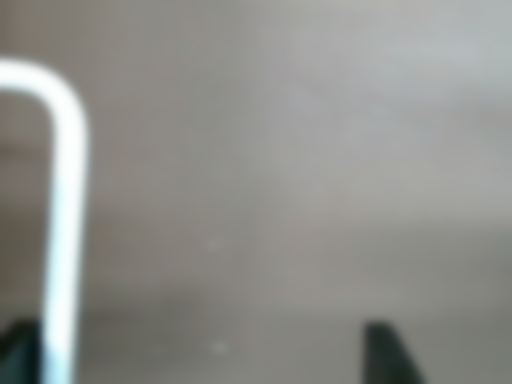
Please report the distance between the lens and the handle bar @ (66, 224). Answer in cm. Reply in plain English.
About 12.9 cm from the camera.
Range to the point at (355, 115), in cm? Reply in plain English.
Approximately 29.5 cm.
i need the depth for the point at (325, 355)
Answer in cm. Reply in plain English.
Roughly 30.2 cm from the viewpoint.
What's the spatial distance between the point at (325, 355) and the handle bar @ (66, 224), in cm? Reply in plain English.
Just about 20.8 cm.
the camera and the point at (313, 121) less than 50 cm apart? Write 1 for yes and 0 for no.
1
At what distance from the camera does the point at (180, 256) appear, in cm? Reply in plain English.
28.8 cm.
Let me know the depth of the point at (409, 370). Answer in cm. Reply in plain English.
Its depth is about 12.8 cm.
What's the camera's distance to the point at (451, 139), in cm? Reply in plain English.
That's 30.3 cm.
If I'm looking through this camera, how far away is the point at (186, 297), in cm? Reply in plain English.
Around 28.9 cm.
